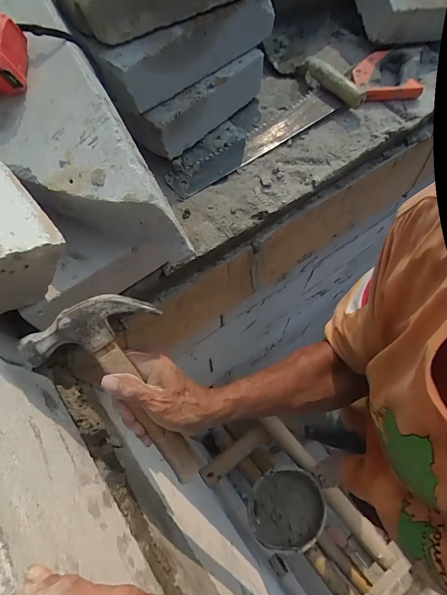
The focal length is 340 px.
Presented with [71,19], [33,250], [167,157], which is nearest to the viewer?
[33,250]

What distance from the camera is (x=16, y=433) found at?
0.276 meters

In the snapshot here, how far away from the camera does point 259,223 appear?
55.5 cm

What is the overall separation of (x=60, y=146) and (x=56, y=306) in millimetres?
177

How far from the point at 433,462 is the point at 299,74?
74.4 cm

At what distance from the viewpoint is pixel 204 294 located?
61.0 centimetres

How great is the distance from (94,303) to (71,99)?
0.757 ft

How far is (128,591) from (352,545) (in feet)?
4.713

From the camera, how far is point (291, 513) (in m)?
1.203

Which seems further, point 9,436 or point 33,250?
point 33,250

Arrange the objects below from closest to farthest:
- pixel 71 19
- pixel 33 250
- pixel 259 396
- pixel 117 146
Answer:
pixel 33 250, pixel 117 146, pixel 259 396, pixel 71 19

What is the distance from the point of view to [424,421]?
268 millimetres

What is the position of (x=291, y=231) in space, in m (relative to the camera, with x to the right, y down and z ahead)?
(0.127, -0.124, 0.634)

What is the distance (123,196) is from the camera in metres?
0.326

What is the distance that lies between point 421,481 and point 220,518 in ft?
3.645

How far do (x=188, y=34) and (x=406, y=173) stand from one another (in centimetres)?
57.3

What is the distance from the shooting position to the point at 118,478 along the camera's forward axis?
1.268 feet

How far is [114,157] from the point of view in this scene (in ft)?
1.117

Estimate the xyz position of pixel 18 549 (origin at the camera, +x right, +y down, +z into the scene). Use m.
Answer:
(-0.120, 0.148, 0.199)

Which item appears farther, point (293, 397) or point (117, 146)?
point (293, 397)

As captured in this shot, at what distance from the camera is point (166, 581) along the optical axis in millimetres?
363

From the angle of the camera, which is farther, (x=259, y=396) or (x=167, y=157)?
(x=167, y=157)

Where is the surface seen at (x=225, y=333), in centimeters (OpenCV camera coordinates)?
(0.6, 9.8, 92.5)
